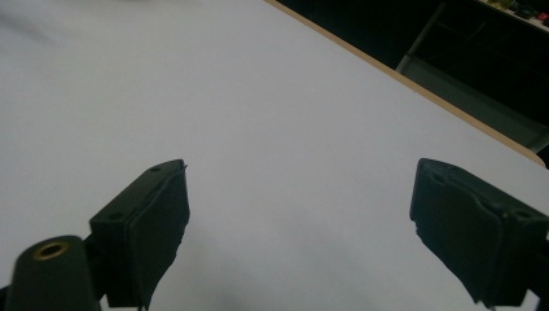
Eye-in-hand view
pixel (501, 104) depth (from camera): 142.1 cm.
straight-line distance pixel (290, 270) to pixel (307, 49): 31.5 cm.
direct distance pixel (404, 25)–pixel (80, 223): 170.4 cm.
